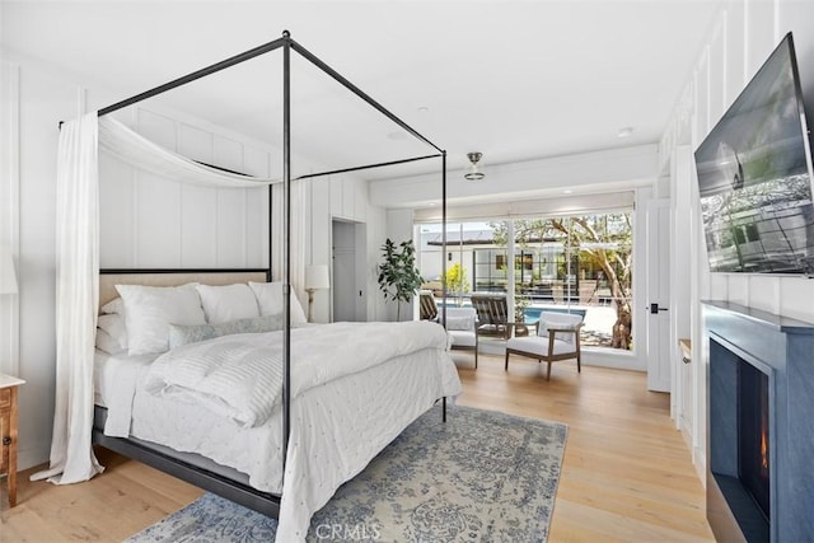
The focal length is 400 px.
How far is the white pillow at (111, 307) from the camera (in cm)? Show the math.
Opposite edges: (101, 307), (123, 307)
Real span ≈ 15.9 cm
Span in pixels = 123 − 101 = 22 px
Distance from the camera = focal length × real span ÷ span in pixels = 400 × 15.9 ÷ 22 = 289.1 cm
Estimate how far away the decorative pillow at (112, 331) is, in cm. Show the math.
Opposite edges: (97, 318), (127, 346)
Real span ≈ 27.4 cm
Span in pixels = √((127 − 97)² + (346 − 318)²) = 41 px
Distance from the camera = focal length × real span ÷ span in pixels = 400 × 27.4 ÷ 41 = 267.3 cm
